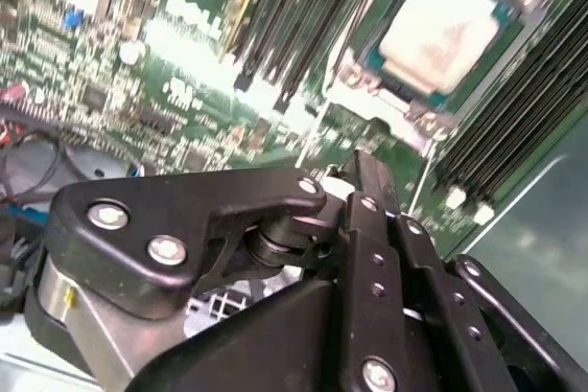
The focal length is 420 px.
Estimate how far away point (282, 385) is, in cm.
6.2
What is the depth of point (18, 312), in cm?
20.3
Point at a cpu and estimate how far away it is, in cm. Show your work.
Pixel: (439, 32)
Edge pixels: (400, 7), (478, 59)
Apparent span = √((478 - 400)² + (59 - 7)²) = 94 px
Physical span ≈ 4.3 cm
Distance = focal length · physical span / apparent span = 420 · 4.3 / 94 = 19.2 cm
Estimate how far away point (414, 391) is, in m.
0.073
